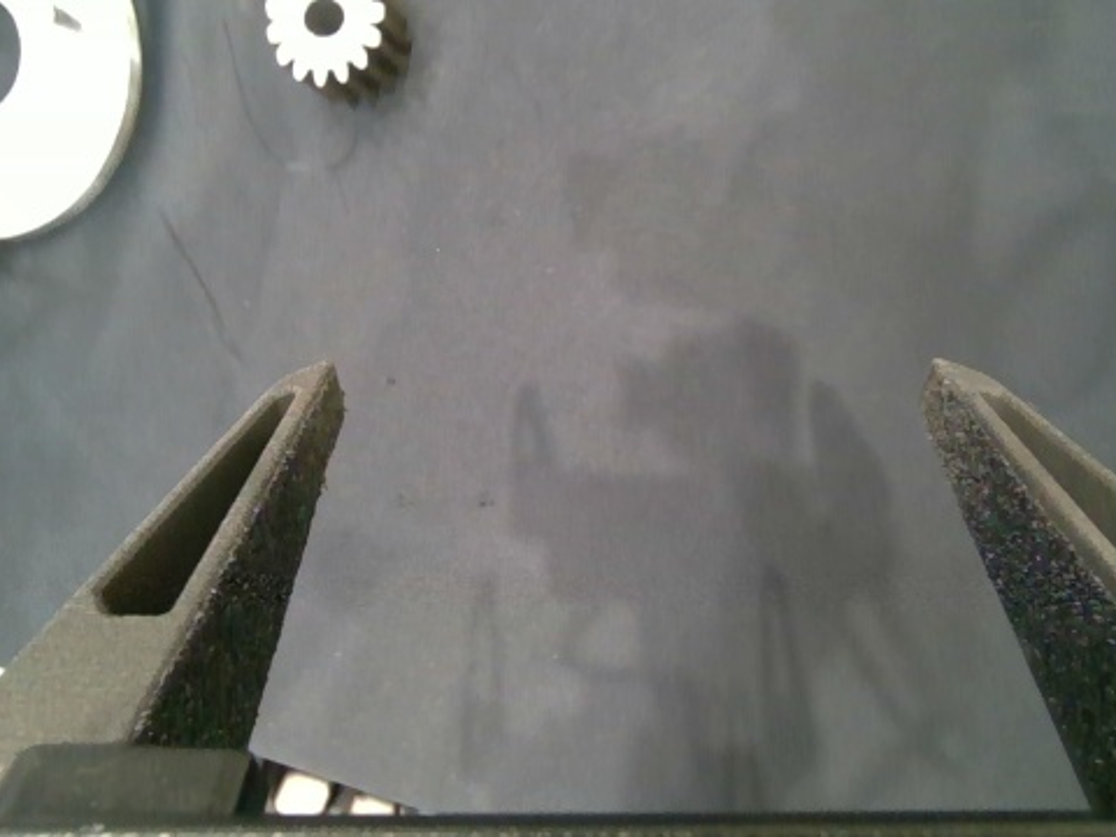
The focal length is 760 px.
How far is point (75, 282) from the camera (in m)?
0.303
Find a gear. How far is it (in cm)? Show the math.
Pixel: (342, 38)
Endpoints: (277, 52), (408, 52)
Size in the image = 408 - 277 = 131 px
Real size ≈ 4.3 cm
Distance from the camera = focal length · real size / size in the image = 760 · 4.3 / 131 = 24.9 cm
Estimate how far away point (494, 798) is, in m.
0.294
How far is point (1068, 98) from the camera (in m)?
0.234
